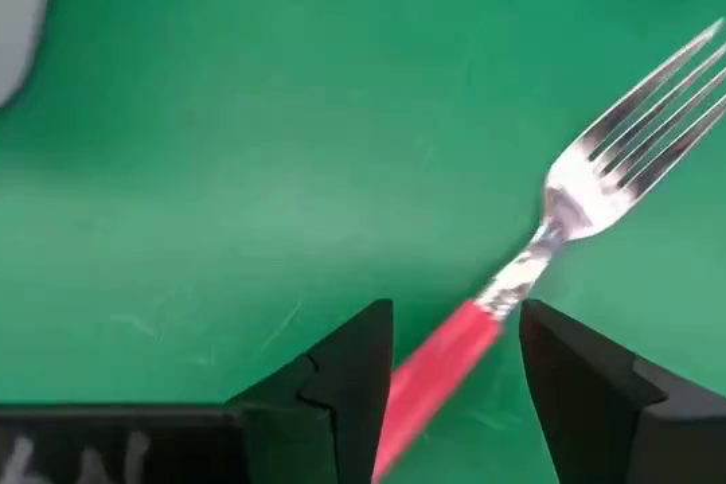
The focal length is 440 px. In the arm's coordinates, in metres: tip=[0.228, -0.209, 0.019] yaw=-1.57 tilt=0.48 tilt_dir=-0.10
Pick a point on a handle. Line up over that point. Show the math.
Handle: pixel (444, 356)
Spot straight below the gripper: (452, 317)
Gap right in the picture ≈ -0.003 m
Gap up in the picture ≈ -0.011 m
Picture right, in the arm's axes = (cos(yaw), sin(yaw)) = (cos(-1.57), sin(-1.57)) = (0.001, -1.000)
Picture up, in the arm's axes = (-sin(yaw), cos(yaw)) = (1.000, 0.001)
Move = gap right × picture right + gap up × picture up = -0.003 × (0.001, -1.000) + (-0.011) × (1.000, 0.001) = (-0.011, 0.003) m
Goal = tip + move = (0.228, -0.209) + (-0.011, 0.003) = (0.217, -0.206) m
Length of the move = √((-0.011)² + 0.003²) = 0.011 m
Lined up before the move (within 0.02 m)? 0.011 < 0.02, so yes
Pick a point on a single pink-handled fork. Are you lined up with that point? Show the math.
Single pink-handled fork: pixel (593, 188)
Spot straight below the gripper: (452, 317)
Gap right in the picture ≈ 0.045 m
Gap up in the picture ≈ 0.040 m
Picture right, in the arm's axes = (cos(yaw), sin(yaw)) = (cos(-1.57), sin(-1.57)) = (0.001, -1.000)
Picture up, in the arm's axes = (-sin(yaw), cos(yaw)) = (1.000, 0.001)
Move = gap right × picture right + gap up × picture up = 0.045 × (0.001, -1.000) + 0.040 × (1.000, 0.001) = (0.040, -0.045) m
Goal = tip + move = (0.228, -0.209) + (0.040, -0.045) = (0.268, -0.254) m
Length of the move = √(0.040² + (-0.045)²) = 0.060 m
Lined up (within 0.02 m)? 0.060 ≥ 0.02, so no
